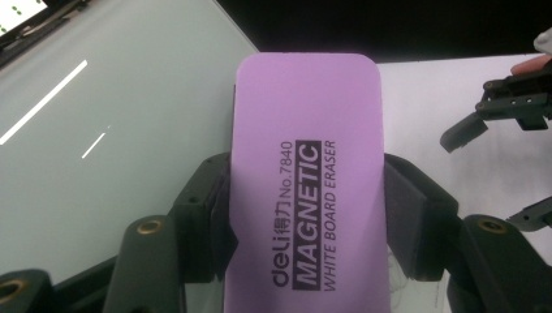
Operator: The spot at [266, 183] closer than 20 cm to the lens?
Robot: Yes.
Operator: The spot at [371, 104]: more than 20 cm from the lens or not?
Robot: No.
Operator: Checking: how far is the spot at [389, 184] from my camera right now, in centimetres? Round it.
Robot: 8 cm, roughly.
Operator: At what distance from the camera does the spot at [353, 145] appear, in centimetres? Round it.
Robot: That's 8 cm.
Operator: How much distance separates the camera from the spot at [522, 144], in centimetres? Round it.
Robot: Looks like 30 cm.
